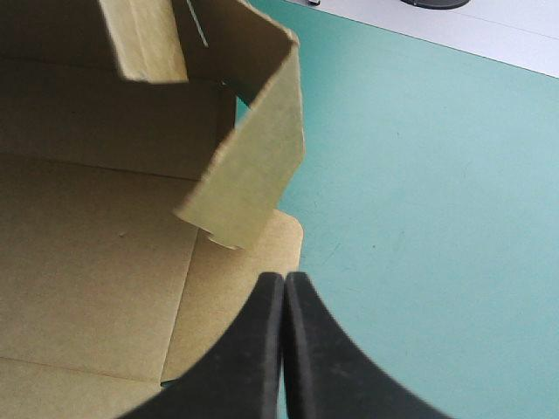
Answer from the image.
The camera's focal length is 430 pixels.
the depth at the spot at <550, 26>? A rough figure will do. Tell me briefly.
Roughly 71 cm.
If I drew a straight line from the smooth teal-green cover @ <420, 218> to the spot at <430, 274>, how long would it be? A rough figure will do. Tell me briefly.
Roughly 6 cm in a straight line.
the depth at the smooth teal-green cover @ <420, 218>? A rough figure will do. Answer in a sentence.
The smooth teal-green cover @ <420, 218> sits about 46 cm away.
